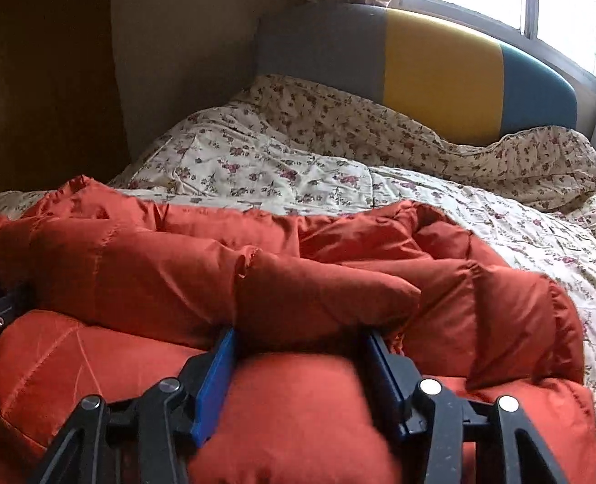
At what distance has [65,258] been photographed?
0.335 feet

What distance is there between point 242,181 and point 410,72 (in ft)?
1.978

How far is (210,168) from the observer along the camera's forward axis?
43.5 cm

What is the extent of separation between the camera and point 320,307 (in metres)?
0.101

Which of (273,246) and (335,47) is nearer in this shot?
(273,246)

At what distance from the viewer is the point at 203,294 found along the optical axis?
10.4 centimetres

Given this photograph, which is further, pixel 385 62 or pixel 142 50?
pixel 142 50

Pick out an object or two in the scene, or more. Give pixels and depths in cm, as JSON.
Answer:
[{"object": "cream floral duvet", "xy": [298, 165], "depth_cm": 47.8}, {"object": "headboard", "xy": [435, 61], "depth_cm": 60.5}]

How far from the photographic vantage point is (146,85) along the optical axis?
1.147 metres

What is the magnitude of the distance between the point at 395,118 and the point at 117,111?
4.880ft

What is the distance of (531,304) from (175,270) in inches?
6.58

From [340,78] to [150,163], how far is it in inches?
22.42

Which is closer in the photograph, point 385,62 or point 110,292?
point 110,292

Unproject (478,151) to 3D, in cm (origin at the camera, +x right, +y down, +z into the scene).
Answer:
(48.3, -25.5, 60.6)

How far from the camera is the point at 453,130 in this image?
68.0 cm

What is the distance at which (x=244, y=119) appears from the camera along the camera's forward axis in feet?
2.061

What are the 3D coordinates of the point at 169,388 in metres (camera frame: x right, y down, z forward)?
(-0.036, 0.040, 0.063)

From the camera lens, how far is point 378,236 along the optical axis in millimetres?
159
